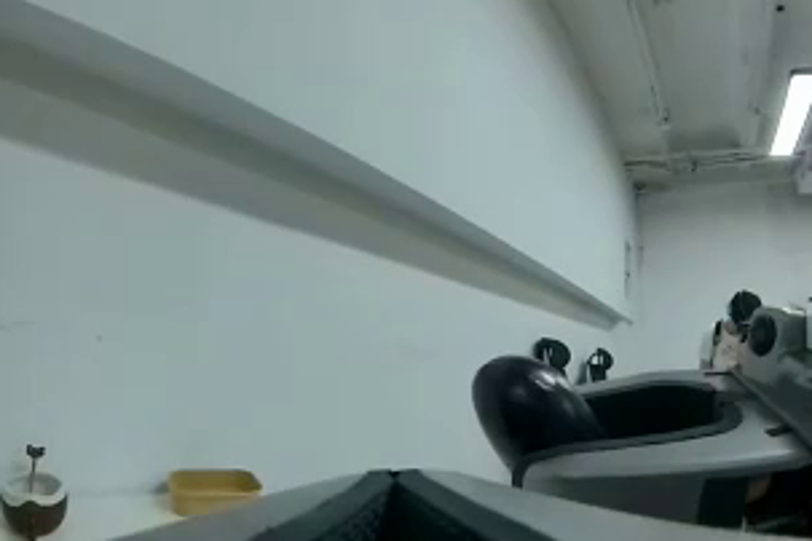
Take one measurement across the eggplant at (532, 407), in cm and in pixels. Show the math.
True size ≈ 3.6 cm
Opposite edges: (487, 432), (570, 387)
Apparent size = √((570 - 487)² + (432 - 387)²) = 94 px
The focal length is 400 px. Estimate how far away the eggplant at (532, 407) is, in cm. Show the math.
Distance from the camera = focal length · true size / apparent size = 400 · 3.6 / 94 = 15.3 cm
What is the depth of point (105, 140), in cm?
61.8
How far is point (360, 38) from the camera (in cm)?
89.5
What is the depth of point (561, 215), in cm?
199.8
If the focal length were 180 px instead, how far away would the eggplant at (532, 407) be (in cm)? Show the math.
Distance from the camera = focal length · true size / apparent size = 180 · 3.6 / 94 = 6.9 cm
